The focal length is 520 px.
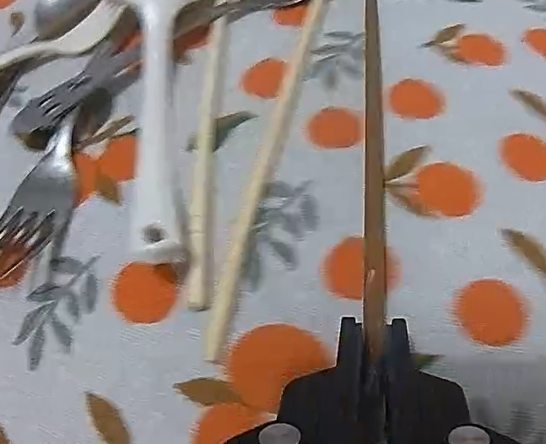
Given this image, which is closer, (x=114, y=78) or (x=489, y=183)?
(x=489, y=183)

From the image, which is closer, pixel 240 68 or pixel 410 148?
pixel 410 148

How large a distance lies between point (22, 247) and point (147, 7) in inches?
4.07

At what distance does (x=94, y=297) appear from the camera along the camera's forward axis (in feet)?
0.486

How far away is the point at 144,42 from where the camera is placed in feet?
0.624

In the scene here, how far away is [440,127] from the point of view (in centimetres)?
17.2

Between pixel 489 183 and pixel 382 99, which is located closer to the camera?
pixel 489 183

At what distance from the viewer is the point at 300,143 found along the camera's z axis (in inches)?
6.77

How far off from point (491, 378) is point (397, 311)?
3.2 centimetres

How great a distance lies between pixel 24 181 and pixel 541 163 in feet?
0.600

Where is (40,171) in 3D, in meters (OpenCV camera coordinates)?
(-0.084, -0.017, 0.174)

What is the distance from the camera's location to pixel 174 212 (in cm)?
15.8

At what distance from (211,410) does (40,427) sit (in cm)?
5.1

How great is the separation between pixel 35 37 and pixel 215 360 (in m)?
0.181

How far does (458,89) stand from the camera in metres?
0.181

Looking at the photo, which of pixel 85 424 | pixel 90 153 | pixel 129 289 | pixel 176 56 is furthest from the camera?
pixel 176 56

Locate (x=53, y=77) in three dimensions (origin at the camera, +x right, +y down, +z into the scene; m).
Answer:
(-0.096, -0.060, 0.203)

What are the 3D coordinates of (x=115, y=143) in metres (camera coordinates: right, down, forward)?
(-0.057, -0.027, 0.179)

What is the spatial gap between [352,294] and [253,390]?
0.125 ft

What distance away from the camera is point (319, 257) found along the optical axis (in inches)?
5.87

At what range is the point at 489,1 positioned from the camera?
21.2cm

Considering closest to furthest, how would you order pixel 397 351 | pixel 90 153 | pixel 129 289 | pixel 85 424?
pixel 397 351 < pixel 85 424 < pixel 129 289 < pixel 90 153

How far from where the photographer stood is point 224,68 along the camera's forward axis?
0.195 metres
